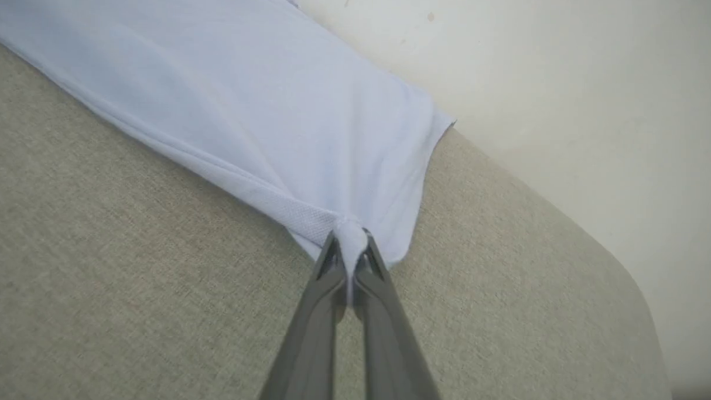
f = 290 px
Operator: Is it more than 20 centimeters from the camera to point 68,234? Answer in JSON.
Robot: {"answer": false}
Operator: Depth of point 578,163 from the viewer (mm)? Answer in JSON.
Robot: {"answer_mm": 423}
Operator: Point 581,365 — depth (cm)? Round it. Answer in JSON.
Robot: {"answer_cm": 17}
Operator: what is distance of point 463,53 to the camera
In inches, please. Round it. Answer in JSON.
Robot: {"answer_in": 17}
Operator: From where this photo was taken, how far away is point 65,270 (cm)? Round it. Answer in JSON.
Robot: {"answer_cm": 11}
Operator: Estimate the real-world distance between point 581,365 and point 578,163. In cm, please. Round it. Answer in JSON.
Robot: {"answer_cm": 35}
